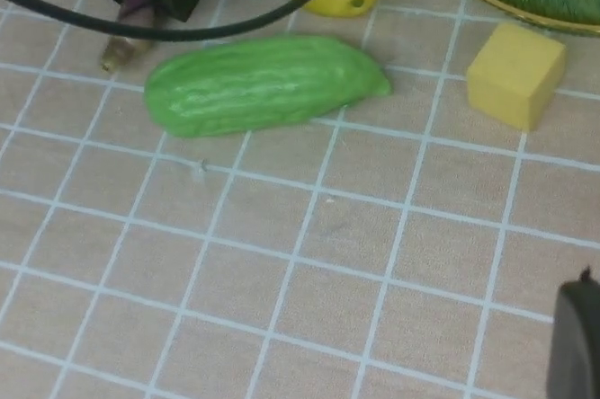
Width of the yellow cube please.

The yellow cube is roughly 4.3 cm across.

